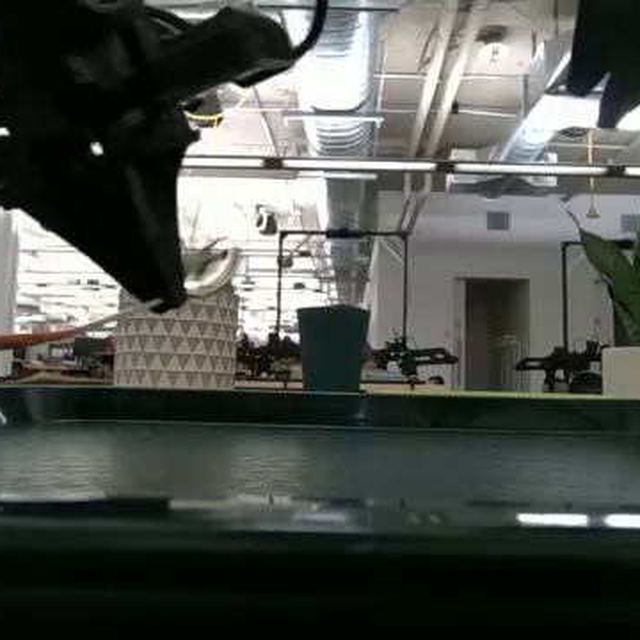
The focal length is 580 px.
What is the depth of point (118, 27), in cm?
25.1
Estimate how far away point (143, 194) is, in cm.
24.8
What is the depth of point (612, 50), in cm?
26.9
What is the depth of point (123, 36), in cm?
25.1
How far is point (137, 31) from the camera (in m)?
0.25
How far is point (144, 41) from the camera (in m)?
0.20
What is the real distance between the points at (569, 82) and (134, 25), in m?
0.20
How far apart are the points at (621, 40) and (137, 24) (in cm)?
21.8
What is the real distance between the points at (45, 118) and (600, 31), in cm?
25.6
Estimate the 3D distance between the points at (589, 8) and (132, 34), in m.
0.21
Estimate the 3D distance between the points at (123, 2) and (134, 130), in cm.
6.9
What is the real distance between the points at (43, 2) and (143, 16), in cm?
6.4
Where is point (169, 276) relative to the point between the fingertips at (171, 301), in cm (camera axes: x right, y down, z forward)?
0.2, -1.1, -1.0
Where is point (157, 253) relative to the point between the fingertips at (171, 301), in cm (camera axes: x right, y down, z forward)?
0.0, -2.0, -2.0
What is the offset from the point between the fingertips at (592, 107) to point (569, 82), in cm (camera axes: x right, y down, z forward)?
-2.1, -0.4, -2.2
